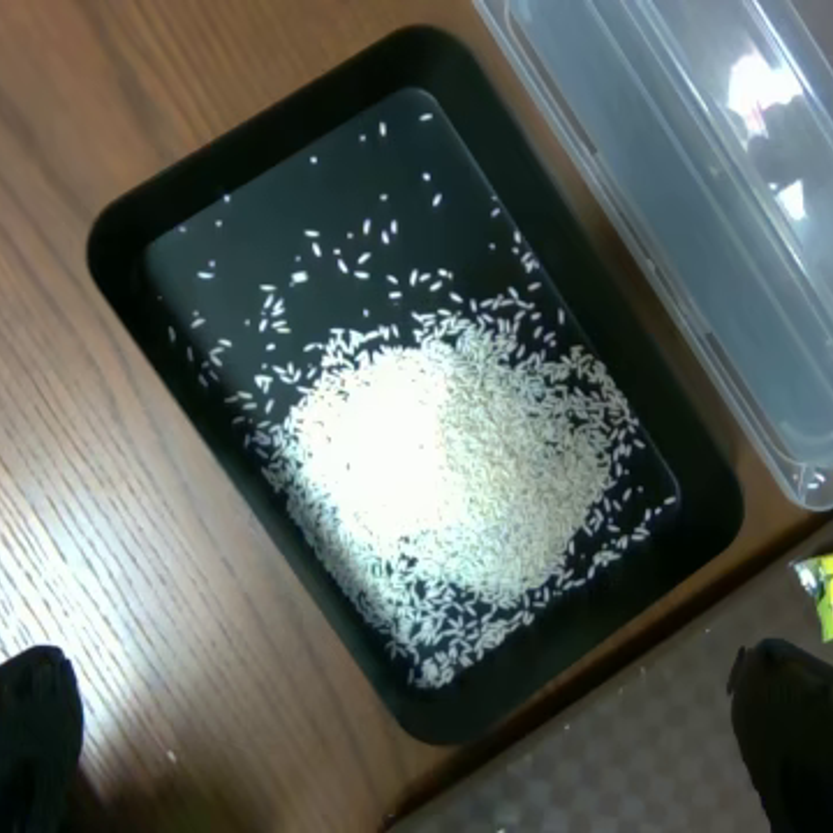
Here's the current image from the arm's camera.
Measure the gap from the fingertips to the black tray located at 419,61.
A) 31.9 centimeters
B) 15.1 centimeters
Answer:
A
